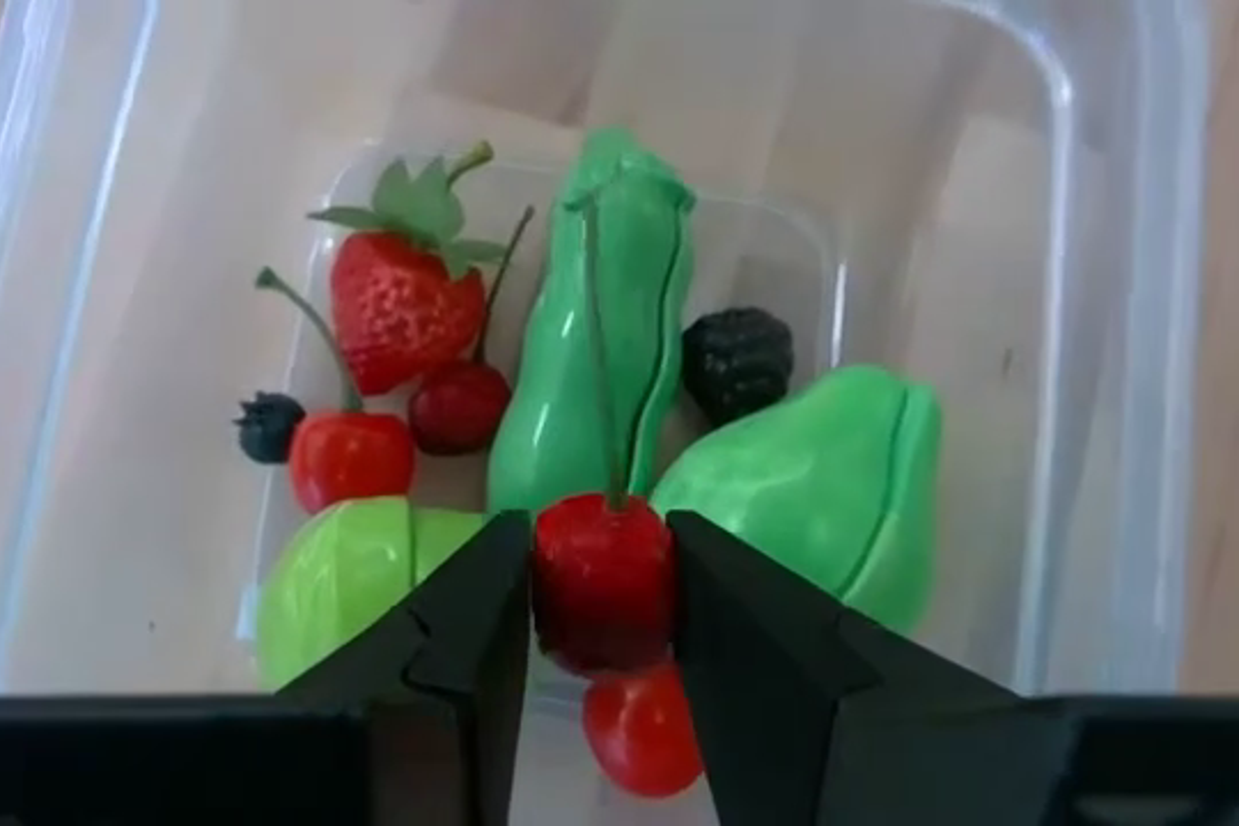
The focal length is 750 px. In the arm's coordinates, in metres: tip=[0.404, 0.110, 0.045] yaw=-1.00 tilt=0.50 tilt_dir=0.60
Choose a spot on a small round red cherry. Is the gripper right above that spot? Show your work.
Small round red cherry: pixel (602, 581)
Going straight down, the gripper lands at: (611, 549)
Gap right in the picture ~ -0.003 m
Gap up in the picture ~ -0.004 m
Picture right, in the arm's axes = (cos(yaw), sin(yaw)) = (cos(-1.00), sin(-1.00)) = (0.540, -0.841)
Picture up, in the arm's axes = (-sin(yaw), cos(yaw)) = (0.841, 0.540)
Move = gap right * picture right + gap up * picture up = -0.003 * (0.540, -0.841) + (-0.004) * (0.841, 0.540) = (-0.005, 0.000) m
Target = tip + move = (0.404, 0.110) + (-0.005, 0.000) = (0.399, 0.110) m
Distance to move = sqrt((-0.005)**2 + 0.000**2) = 0.005 m
Lined up (within 0.02 m)? 0.005 < 0.02, so yes
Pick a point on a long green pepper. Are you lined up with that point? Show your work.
Long green pepper: pixel (602, 322)
Going straight down, the gripper lands at: (611, 549)
Gap right in the picture ~ 0.000 m
Gap up in the picture ~ 0.041 m
Picture right, in the arm's axes = (cos(yaw), sin(yaw)) = (cos(-1.00), sin(-1.00)) = (0.540, -0.841)
Picture up, in the arm's axes = (-sin(yaw), cos(yaw)) = (0.841, 0.540)
Move = gap right * picture right + gap up * picture up = 0.000 * (0.540, -0.841) + 0.041 * (0.841, 0.540) = (0.034, 0.022) m
Target = tip + move = (0.404, 0.110) + (0.034, 0.022) = (0.438, 0.132) m
Distance to move = sqrt(0.034**2 + 0.022**2) = 0.040 m
Lined up (within 0.02 m)? 0.040 >= 0.02, so no
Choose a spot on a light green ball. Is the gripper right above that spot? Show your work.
Light green ball: pixel (347, 583)
Going straight down, the gripper lands at: (611, 549)
Gap right in the picture ~ -0.044 m
Gap up in the picture ~ -0.006 m
Picture right, in the arm's axes = (cos(yaw), sin(yaw)) = (cos(-1.00), sin(-1.00)) = (0.540, -0.841)
Picture up, in the arm's axes = (-sin(yaw), cos(yaw)) = (0.841, 0.540)
Move = gap right * picture right + gap up * picture up = -0.044 * (0.540, -0.841) + (-0.006) * (0.841, 0.540) = (-0.029, 0.034) m
Target = tip + move = (0.404, 0.110) + (-0.029, 0.034) = (0.375, 0.144) m
Distance to move = sqrt((-0.029)**2 + 0.034**2) = 0.045 m
Lined up (within 0.02 m)? 0.045 >= 0.02, so no
